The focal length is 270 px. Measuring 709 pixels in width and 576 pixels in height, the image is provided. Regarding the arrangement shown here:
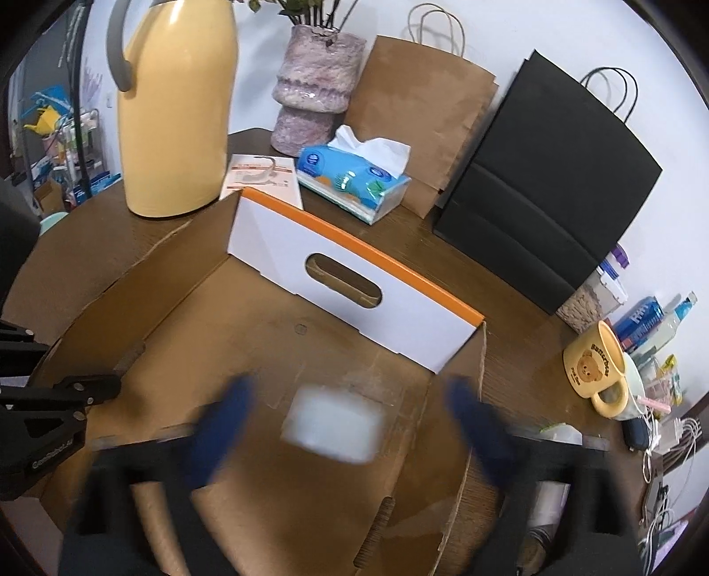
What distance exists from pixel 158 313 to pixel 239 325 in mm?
67

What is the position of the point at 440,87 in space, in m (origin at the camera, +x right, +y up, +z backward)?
(0.127, 0.302, -0.283)

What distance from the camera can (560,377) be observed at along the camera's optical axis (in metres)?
0.279

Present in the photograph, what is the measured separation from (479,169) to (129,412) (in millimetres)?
437

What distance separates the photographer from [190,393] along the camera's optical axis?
0.511 feet

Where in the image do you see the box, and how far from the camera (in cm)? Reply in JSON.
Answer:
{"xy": [248, 337], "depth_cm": 19.6}

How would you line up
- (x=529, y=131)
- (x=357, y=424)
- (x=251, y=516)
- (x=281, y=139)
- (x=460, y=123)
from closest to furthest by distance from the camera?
(x=251, y=516) < (x=357, y=424) < (x=529, y=131) < (x=460, y=123) < (x=281, y=139)

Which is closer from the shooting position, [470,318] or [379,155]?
[470,318]

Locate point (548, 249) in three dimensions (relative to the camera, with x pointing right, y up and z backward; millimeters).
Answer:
(283, 73, -308)

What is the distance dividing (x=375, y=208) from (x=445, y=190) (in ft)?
0.475

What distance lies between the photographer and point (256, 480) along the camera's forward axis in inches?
5.36

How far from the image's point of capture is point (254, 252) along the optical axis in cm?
22.1

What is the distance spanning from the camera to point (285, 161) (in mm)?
347

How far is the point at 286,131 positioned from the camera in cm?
38.0

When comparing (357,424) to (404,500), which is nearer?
(404,500)

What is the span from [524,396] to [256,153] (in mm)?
518

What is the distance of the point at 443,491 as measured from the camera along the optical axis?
0.113 m

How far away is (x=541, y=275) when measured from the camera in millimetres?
334
